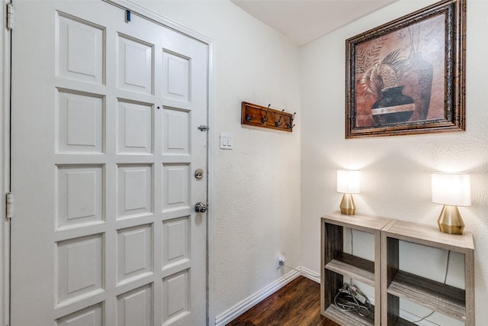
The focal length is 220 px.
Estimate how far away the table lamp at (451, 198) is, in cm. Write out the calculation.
Edges: (451, 172), (451, 234)
Physical span ≈ 37.1 cm
Apparent span = 234 - 172 = 62 px
Distance = focal length * physical span / apparent span = 220 * 37.1 / 62 = 131.6 cm
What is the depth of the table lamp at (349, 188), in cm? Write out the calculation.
Edges: (348, 170), (348, 215)
Physical span ≈ 37.2 cm
Apparent span = 215 - 170 = 45 px
Distance = focal length * physical span / apparent span = 220 * 37.2 / 45 = 181.9 cm
